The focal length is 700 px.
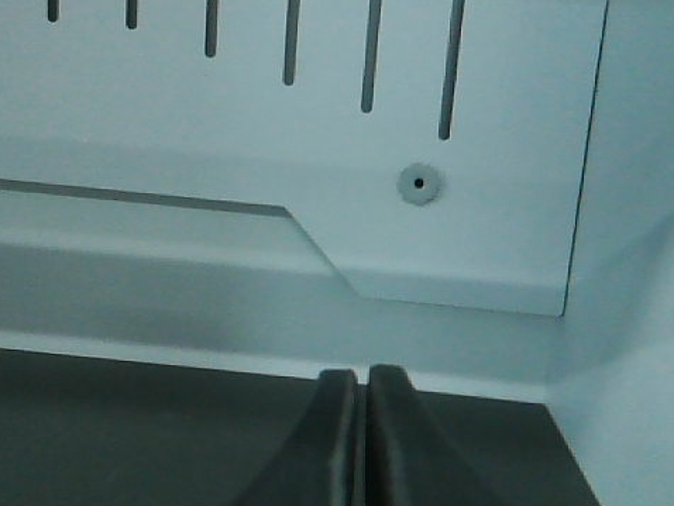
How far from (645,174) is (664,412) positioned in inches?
9.55

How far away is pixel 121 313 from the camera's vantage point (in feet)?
3.134

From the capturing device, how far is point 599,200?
808mm

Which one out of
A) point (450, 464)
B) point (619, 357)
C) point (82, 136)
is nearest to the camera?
point (450, 464)

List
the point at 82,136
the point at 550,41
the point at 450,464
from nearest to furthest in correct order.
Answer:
1. the point at 450,464
2. the point at 550,41
3. the point at 82,136

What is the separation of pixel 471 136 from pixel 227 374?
450mm

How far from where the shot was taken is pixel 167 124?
0.879 metres

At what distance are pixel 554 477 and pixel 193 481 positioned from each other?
366 millimetres

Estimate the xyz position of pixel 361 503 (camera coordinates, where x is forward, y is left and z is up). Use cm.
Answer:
(15.1, -0.6, -5.4)

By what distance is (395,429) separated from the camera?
0.360 ft

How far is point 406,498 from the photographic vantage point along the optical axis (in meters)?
0.090

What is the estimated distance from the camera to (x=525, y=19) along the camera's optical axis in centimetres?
81.8

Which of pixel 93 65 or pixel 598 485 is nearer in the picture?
pixel 598 485

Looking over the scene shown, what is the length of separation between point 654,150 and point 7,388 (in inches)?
30.50

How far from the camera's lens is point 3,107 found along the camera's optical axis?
2.934ft

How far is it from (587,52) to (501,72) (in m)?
0.102

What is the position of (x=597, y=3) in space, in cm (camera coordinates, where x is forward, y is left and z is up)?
(80.6, -30.6, 29.3)

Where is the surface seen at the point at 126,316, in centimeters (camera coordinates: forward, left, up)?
(95.6, 28.3, -8.6)

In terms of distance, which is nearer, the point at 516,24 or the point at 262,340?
the point at 516,24

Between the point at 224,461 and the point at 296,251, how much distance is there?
296 mm

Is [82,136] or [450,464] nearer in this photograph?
[450,464]

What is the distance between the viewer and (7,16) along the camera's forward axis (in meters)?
0.874

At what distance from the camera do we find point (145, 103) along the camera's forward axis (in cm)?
87.7
